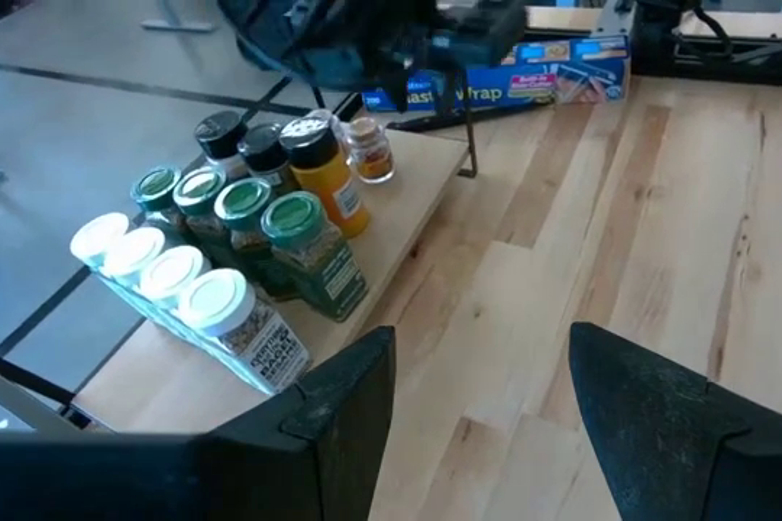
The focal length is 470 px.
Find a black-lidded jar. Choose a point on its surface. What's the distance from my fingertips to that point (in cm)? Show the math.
Where the fingertips would meet: at (478, 345), depth ~ 11.0 cm
Black-lidded jar: at (262, 151), depth ~ 38.8 cm
Ahead = object depth - fingertip depth = 38.8 - 11.0 = 27.8 cm
Right of the fingertips ~ -15.3 cm
Down from the fingertips ~ -11.3 cm
Straight-line distance = sqrt(ahead**2 + right**2 + down**2) = sqrt(27.8**2 + (-15.3)**2 + (-11.3)**2) = 33.7 cm
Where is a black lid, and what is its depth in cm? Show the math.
Location: (220, 130)
Opposite edges: (203, 147), (241, 123)
Apparent size = sqrt((241 - 203)**2 + (147 - 123)**2) = 45 px
True size ~ 3.8 cm
Distance = focal length * true size / apparent size = 470 * 3.8 / 45 = 39.7 cm
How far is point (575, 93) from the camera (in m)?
0.593
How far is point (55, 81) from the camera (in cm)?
301.9
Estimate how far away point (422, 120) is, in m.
0.618
